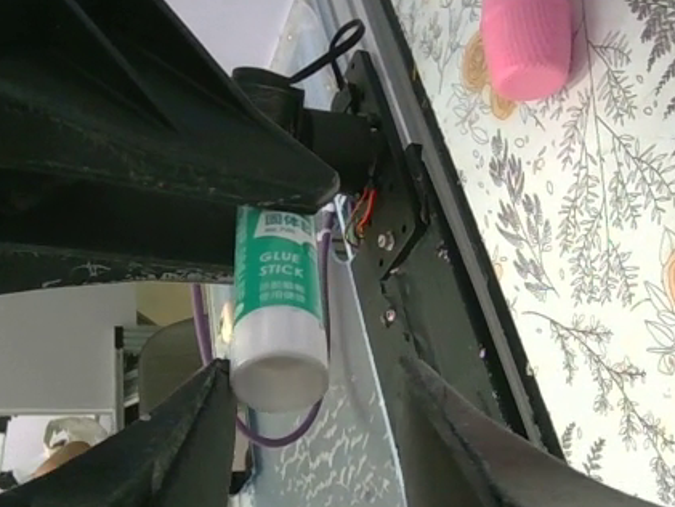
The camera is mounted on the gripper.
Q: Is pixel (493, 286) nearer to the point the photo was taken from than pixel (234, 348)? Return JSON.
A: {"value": false}
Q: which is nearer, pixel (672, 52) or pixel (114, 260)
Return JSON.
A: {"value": "pixel (114, 260)"}
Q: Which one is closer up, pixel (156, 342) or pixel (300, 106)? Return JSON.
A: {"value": "pixel (300, 106)"}
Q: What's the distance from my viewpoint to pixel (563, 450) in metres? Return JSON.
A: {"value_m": 0.35}
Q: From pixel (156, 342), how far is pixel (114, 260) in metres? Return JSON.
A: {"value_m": 1.68}
